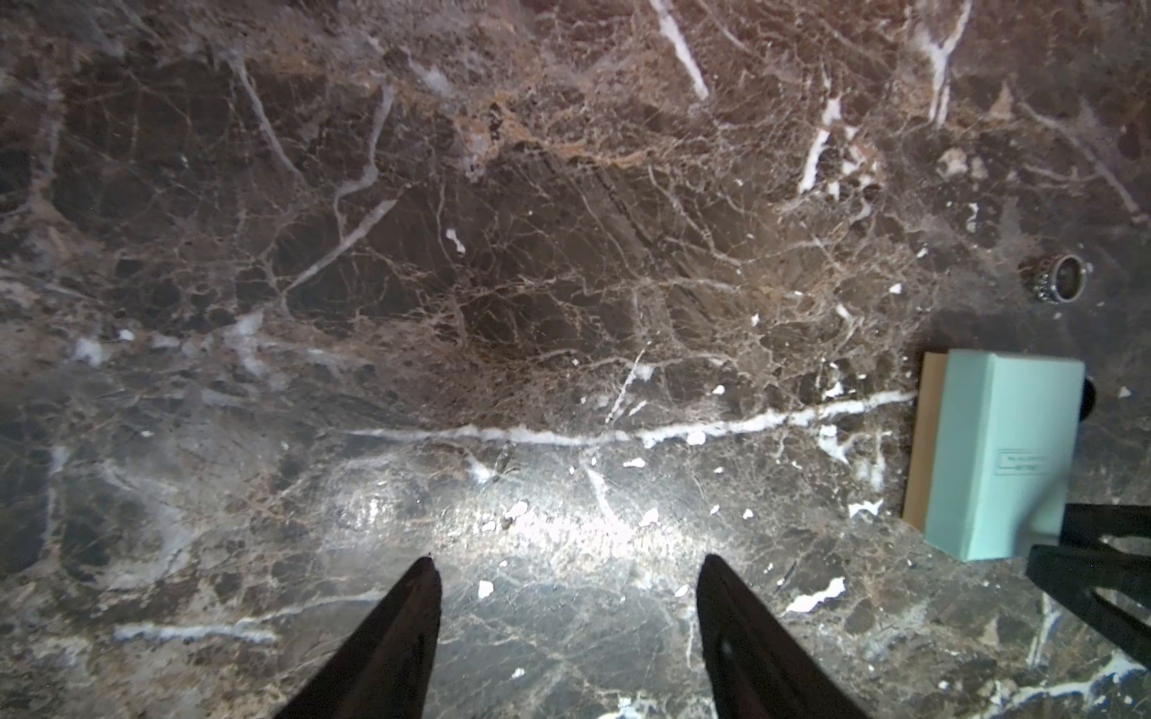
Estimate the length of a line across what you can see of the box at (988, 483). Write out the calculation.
True span ≈ 7.8 cm
Edges: (978, 559), (1006, 353)
Span in the image = √((1006 - 978)² + (559 - 353)²) = 208 px
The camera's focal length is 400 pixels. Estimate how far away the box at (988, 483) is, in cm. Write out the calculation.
Distance = focal length · true span / span in the image = 400 · 7.8 / 208 = 15.0 cm
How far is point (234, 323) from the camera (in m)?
0.13
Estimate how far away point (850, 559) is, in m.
0.19
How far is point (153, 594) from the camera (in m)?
0.13
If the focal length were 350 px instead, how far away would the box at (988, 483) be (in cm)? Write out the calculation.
Distance = focal length · true span / span in the image = 350 · 7.8 / 208 = 13.1 cm
